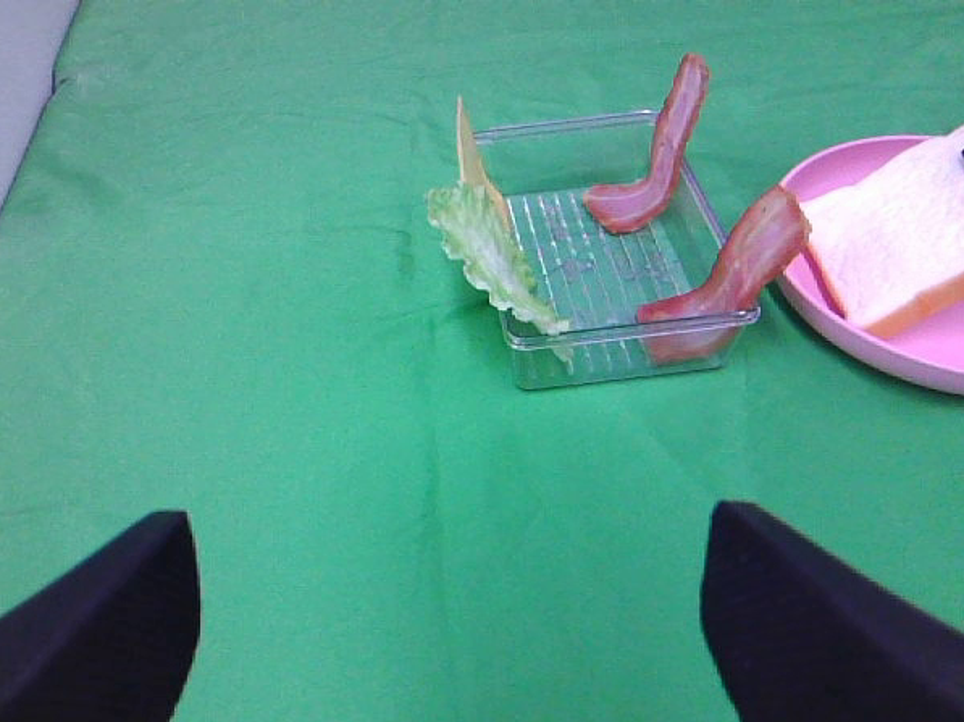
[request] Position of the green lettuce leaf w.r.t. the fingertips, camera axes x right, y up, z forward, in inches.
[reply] [0.3, 4.3, 12.2]
